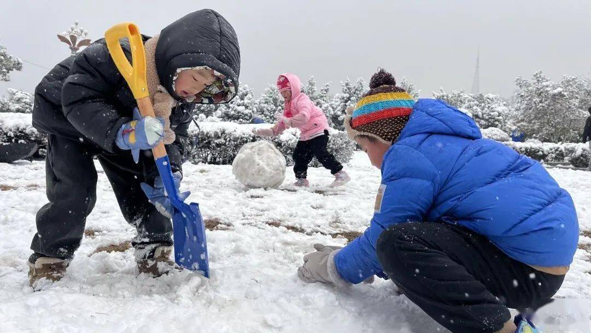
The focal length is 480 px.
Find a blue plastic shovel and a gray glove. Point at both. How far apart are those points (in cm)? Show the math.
Blue plastic shovel: at (140, 91), depth ≈ 131.8 cm
Gray glove: at (322, 267), depth ≈ 136.4 cm
Offset across the image ≈ 70.7 cm
Depth offset = 136.4 - 131.8 = 4.6 cm
Total distance = √(offset across the image² + depth offset²) = √(70.7² + 4.6²) = 70.8 cm
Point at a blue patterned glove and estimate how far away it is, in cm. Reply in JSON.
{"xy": [140, 133], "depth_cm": 127.5}
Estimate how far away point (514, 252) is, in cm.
108.9
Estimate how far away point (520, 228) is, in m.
1.061
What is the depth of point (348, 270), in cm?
129.4
